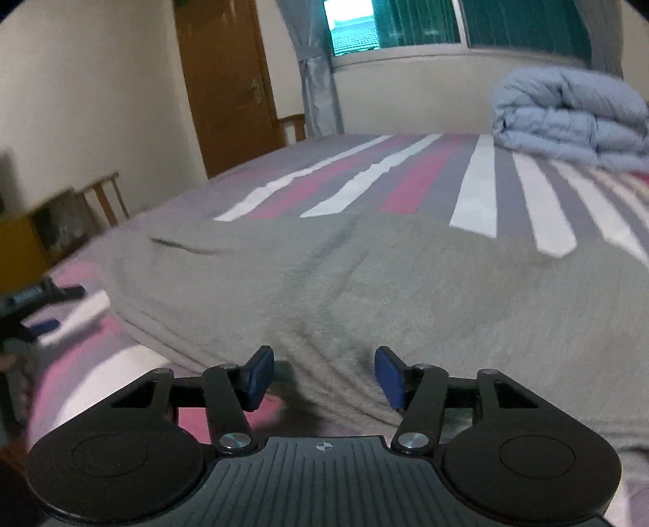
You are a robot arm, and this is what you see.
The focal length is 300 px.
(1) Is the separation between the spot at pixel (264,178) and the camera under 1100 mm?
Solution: Yep.
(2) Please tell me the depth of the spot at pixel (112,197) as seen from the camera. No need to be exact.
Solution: 1590 mm.
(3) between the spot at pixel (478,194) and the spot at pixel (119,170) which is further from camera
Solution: The spot at pixel (119,170).
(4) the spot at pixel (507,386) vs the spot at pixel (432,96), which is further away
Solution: The spot at pixel (432,96).
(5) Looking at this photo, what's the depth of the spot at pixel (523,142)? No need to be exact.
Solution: 575 mm.
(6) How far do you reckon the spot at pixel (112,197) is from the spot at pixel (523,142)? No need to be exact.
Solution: 2187 mm.
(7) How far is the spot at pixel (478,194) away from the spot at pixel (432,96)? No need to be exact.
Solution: 1346 mm.
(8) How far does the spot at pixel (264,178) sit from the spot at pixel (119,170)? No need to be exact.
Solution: 1682 mm.
